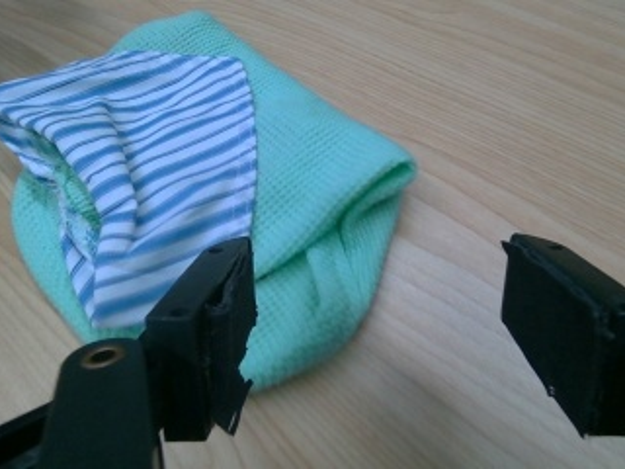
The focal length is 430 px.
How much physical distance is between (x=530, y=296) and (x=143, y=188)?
132 millimetres

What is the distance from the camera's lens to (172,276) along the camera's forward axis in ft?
0.474

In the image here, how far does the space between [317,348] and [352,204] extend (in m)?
0.052

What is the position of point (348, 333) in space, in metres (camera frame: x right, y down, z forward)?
(0.012, 0.031, 0.133)

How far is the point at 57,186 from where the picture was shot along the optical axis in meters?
0.165

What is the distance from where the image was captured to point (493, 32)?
0.720ft

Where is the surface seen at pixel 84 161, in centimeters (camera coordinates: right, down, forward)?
(-8.0, -2.6, 15.5)

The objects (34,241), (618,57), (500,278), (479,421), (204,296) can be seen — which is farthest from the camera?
(618,57)

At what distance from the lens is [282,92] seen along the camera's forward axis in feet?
0.601

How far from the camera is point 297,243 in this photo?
5.90 inches

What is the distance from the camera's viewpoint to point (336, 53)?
222 mm

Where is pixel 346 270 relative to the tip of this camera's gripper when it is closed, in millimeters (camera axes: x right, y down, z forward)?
(-5, 6, 36)

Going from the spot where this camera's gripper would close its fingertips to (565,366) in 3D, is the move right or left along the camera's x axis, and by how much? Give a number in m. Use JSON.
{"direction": "right", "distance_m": 0.028}

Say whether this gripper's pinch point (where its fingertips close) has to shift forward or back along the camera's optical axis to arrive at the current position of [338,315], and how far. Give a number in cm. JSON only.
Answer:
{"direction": "forward", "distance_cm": 2.1}

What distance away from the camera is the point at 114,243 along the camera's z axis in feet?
0.454

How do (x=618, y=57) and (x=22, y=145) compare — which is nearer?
(x=22, y=145)

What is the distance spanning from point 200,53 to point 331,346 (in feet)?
0.498

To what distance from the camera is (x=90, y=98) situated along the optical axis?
0.606 ft

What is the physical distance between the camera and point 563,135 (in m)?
0.178

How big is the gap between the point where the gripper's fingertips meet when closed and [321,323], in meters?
0.032

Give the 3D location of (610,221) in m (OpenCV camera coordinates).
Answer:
(0.114, -0.005, 0.154)

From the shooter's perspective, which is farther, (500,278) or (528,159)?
(528,159)

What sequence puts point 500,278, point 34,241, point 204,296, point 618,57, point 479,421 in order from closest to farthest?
point 204,296
point 479,421
point 500,278
point 34,241
point 618,57

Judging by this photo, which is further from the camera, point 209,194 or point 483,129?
point 483,129

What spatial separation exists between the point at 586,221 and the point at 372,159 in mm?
87

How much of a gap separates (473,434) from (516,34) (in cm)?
20.0
